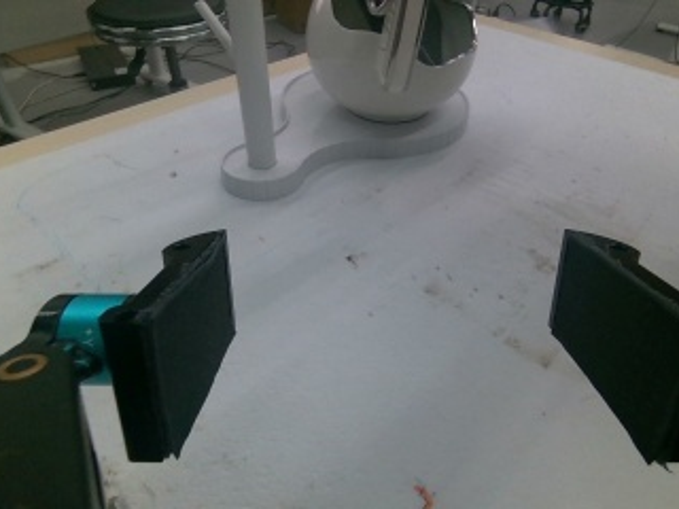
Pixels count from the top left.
Can you tell how far the round white pot seen at x=359, y=73 is from the camera? Give it in m. Leave out the unit.
=> 0.335
i need the depth for the surface at x=329, y=79
Give it in m. Leave out the unit.
=> 0.356
Using depth, how far is the surface at x=90, y=334 from the round white pot seen at x=359, y=73? Give it in m. Leave out the unit.
=> 0.300
What's the distance to the surface at x=438, y=338 from the camera position? Give it in m. Leave out the unit.
=> 0.235
The surface at x=13, y=325 and the surface at x=115, y=134: which of them is farther from the lens?
=> surface at x=115, y=134
Please tell me whether the surface at x=9, y=206 or the surface at x=289, y=376 is farther from the camera.
=> surface at x=9, y=206
Depth of the surface at x=90, y=334 from the viewer? Give it in m. Leave out the unit.
=> 0.078
